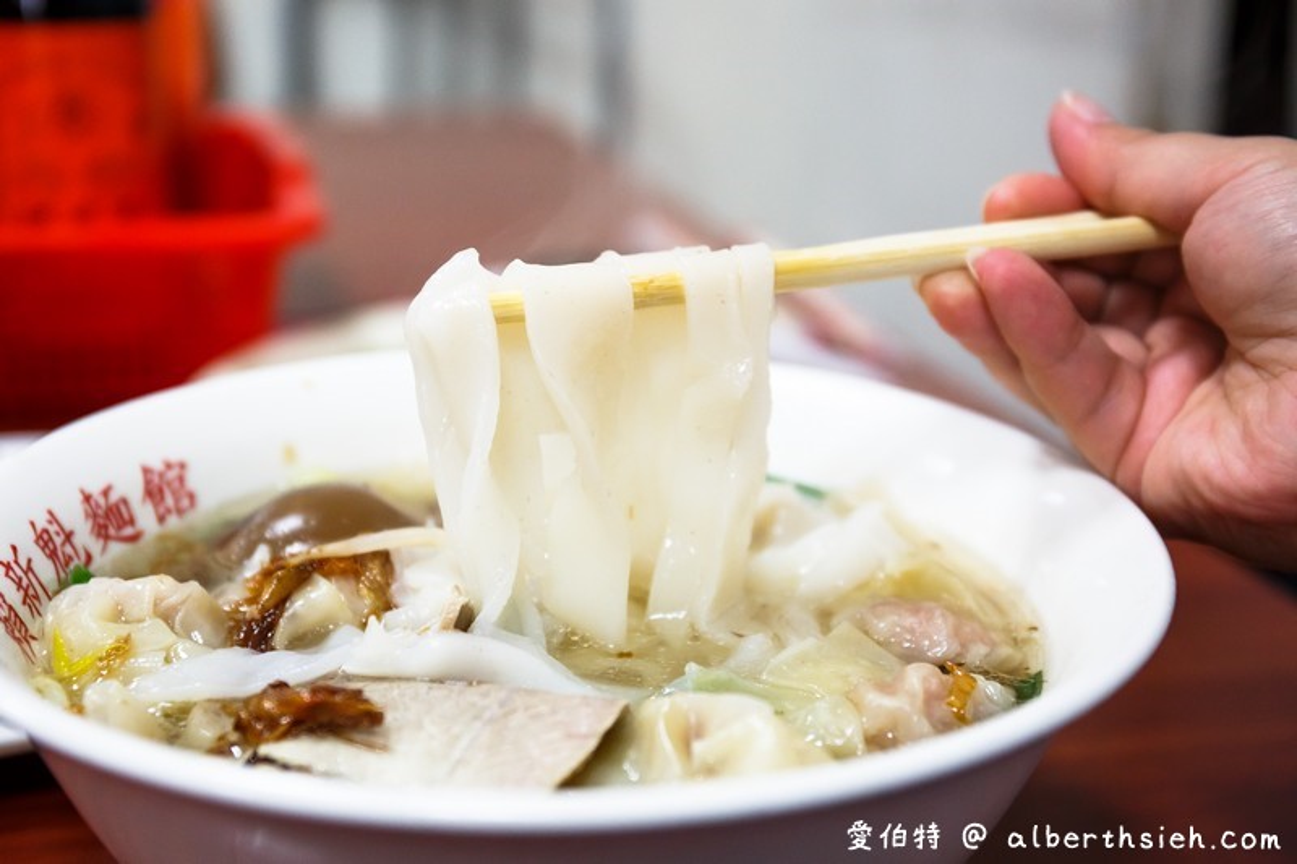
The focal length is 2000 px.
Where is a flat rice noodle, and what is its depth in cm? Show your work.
Location: (599, 435)
Edges: (595, 639), (605, 253)
Apparent span = √((605 - 595)² + (639 - 253)²) = 386 px
True span ≈ 7.2 cm
Distance = focal length · true span / apparent span = 2000 · 7.2 / 386 = 37.3 cm
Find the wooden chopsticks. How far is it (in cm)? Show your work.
Location: (910, 255)
Edges: (492, 308), (1172, 235)
Apparent span = √((1172 - 492)² + (308 - 235)²) = 684 px
True span ≈ 13.0 cm
Distance = focal length · true span / apparent span = 2000 · 13.0 / 684 = 38.0 cm
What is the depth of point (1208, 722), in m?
0.396
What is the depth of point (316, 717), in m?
0.310
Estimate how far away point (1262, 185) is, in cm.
37.7
